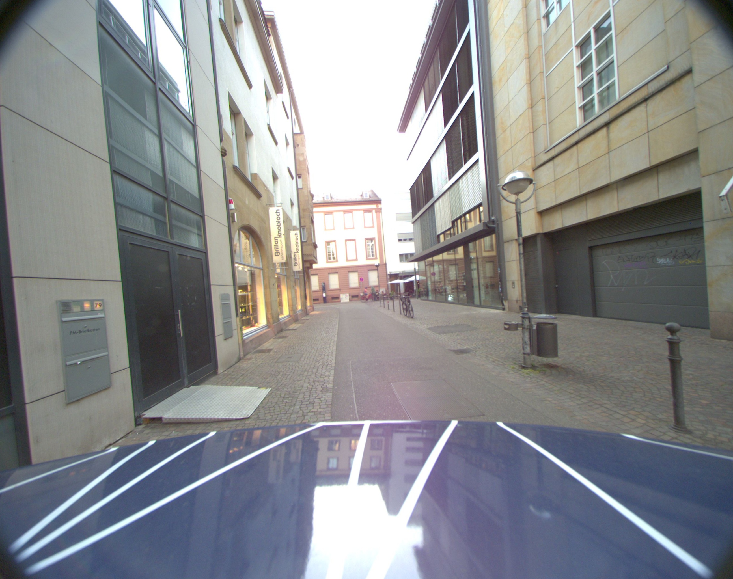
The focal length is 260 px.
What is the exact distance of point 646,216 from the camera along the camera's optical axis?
21.7ft

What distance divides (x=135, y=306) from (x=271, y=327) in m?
6.35

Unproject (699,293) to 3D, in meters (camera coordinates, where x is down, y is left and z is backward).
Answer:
(0.04, -7.52, -5.85)

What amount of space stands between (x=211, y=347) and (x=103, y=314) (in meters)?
2.28

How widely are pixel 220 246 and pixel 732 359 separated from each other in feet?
32.6

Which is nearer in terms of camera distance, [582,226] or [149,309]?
[149,309]

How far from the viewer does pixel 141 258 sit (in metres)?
3.44

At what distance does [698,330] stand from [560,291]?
3.72m

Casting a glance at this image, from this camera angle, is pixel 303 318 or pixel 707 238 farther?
pixel 303 318

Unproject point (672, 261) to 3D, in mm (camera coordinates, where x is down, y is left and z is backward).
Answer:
(-765, -7431, -6280)

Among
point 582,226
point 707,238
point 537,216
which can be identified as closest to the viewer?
point 707,238

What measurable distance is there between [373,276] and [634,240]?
97.3ft

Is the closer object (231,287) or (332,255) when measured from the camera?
(231,287)

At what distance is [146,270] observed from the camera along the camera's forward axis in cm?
354

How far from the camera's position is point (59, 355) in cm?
232

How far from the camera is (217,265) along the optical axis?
544 centimetres

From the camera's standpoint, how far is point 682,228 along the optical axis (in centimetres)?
594

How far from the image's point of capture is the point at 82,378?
99.7 inches

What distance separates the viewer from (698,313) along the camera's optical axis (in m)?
5.91

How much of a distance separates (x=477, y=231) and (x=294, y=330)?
966 cm

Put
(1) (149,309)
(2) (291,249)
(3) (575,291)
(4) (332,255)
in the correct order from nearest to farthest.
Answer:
(1) (149,309) < (3) (575,291) < (2) (291,249) < (4) (332,255)

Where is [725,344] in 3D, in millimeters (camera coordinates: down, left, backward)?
(1006, -6864, -4942)

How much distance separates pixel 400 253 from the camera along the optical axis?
35948 millimetres
